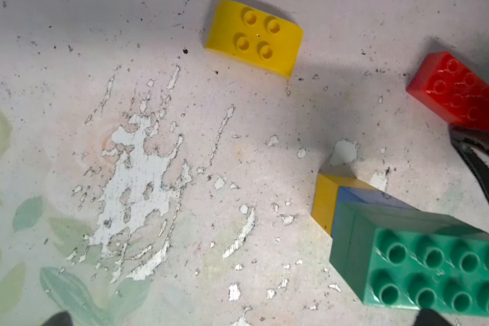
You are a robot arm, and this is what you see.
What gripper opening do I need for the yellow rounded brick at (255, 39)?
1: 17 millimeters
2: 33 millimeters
2
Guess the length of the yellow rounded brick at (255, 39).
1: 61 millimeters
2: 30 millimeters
1
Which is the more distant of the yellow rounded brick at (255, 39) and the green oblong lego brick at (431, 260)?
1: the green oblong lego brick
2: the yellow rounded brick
2
